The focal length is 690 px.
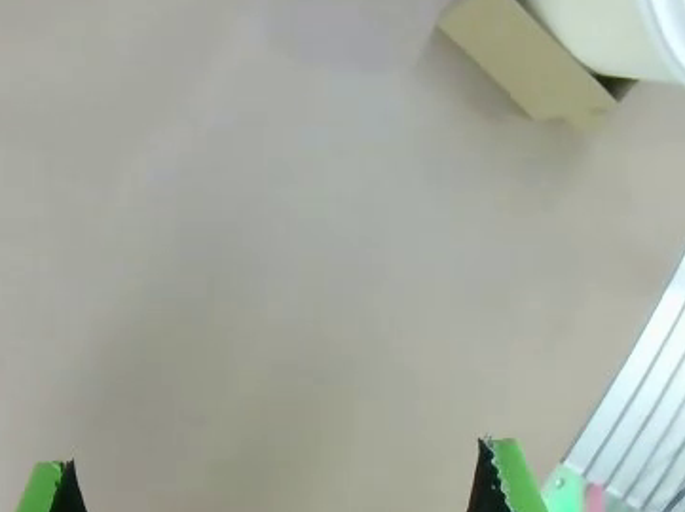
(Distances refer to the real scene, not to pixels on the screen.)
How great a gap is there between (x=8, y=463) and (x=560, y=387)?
1.116ft

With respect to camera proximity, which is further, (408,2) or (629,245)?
(629,245)

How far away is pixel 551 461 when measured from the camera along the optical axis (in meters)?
0.420

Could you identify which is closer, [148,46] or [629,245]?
[148,46]

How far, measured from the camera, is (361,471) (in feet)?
1.299

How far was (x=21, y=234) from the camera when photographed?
346 millimetres

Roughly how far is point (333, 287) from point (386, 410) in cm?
8.0

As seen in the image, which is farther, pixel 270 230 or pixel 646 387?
pixel 646 387

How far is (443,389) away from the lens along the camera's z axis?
401 millimetres

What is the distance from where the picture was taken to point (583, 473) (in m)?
0.594

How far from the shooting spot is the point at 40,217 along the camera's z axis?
1.140ft

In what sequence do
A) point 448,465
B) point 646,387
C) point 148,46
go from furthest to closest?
point 646,387, point 448,465, point 148,46

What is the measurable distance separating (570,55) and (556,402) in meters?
0.216

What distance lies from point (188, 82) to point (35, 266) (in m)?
0.131

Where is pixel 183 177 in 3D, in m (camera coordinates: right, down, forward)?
(-0.085, -0.043, 0.361)

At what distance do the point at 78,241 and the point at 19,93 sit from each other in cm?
8.9

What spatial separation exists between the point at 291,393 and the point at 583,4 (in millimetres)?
256

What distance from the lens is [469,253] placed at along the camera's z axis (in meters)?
0.396

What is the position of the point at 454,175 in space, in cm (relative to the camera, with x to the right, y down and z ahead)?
(6.5, -4.6, 39.1)

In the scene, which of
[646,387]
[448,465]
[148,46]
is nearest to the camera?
[148,46]

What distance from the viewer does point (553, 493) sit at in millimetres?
580

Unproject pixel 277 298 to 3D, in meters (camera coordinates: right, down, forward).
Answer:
(-0.035, 0.023, 0.377)

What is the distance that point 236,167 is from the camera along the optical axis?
14.43 inches
